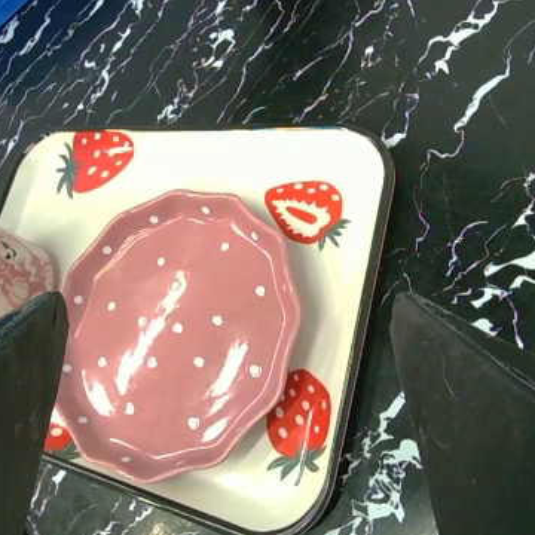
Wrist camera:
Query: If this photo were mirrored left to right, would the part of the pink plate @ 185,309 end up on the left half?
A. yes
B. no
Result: B
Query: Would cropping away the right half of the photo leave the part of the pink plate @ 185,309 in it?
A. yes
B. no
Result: A
